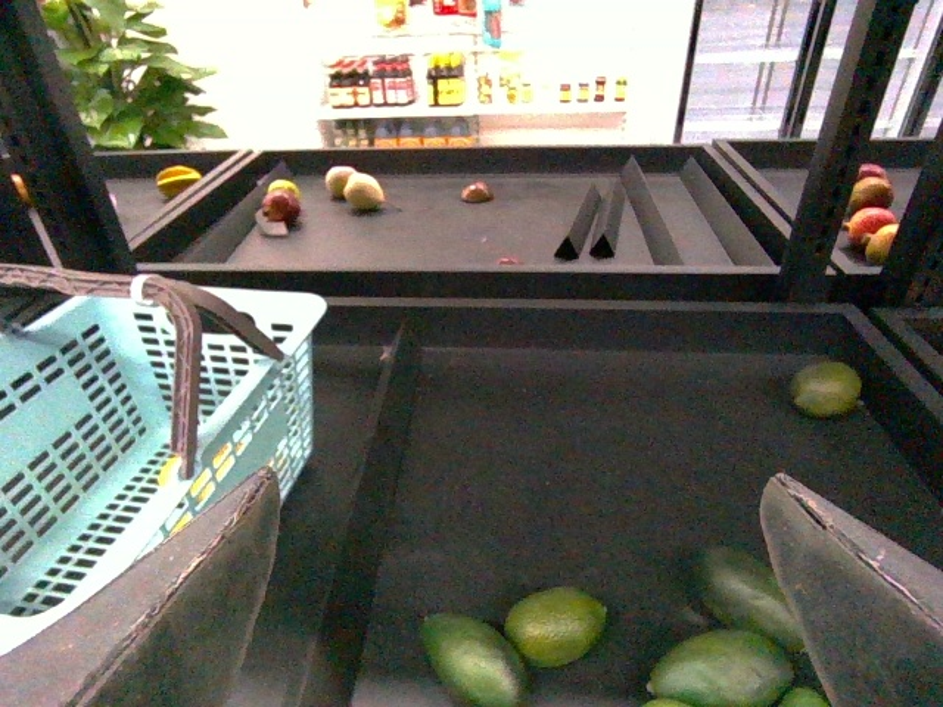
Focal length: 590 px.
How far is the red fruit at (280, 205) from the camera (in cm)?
114.9
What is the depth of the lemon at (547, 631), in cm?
47.1
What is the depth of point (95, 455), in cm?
63.9
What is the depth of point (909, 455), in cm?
65.5
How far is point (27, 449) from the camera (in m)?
0.567
